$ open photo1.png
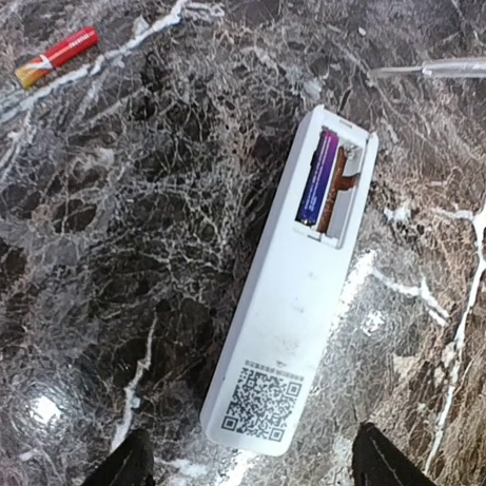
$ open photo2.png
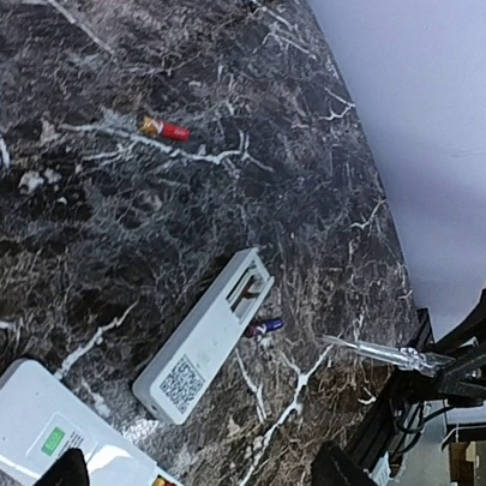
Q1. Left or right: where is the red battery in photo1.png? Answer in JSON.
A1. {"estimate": "left"}

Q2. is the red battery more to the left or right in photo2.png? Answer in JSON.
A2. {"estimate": "left"}

